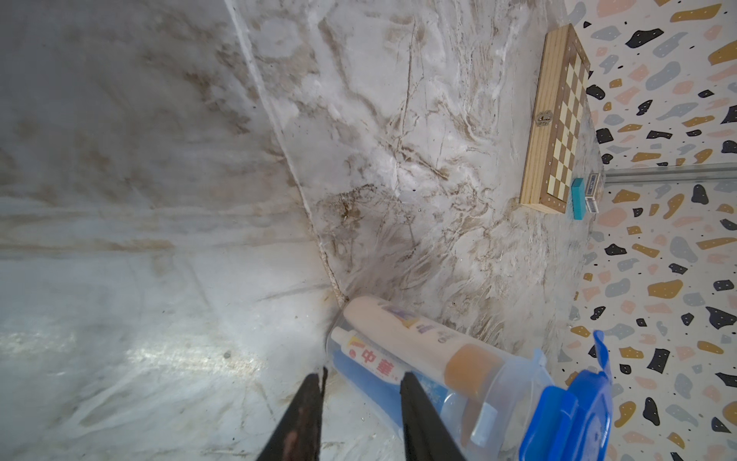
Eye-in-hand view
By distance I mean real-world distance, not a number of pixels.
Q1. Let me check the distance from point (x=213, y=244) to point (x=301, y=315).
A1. 8 cm

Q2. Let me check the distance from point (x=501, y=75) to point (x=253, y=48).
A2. 31 cm

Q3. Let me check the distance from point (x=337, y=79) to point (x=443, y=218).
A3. 17 cm

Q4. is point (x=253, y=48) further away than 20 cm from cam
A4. No

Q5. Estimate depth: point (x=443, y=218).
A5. 29 cm

